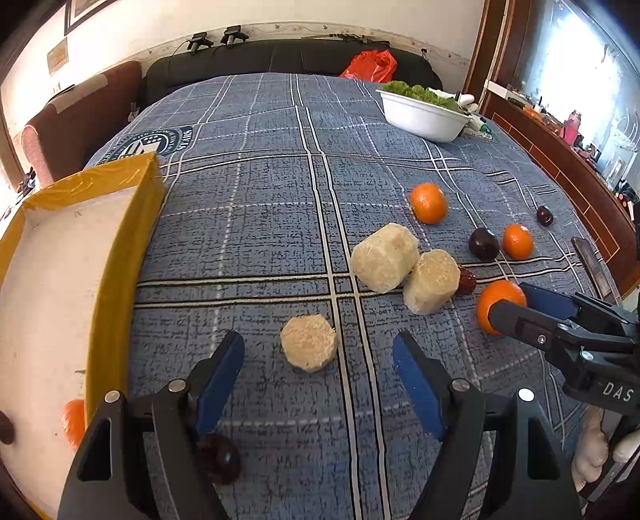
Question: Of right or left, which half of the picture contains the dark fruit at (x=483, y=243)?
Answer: right

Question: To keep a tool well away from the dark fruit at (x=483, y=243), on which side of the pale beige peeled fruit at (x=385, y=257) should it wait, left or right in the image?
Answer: left

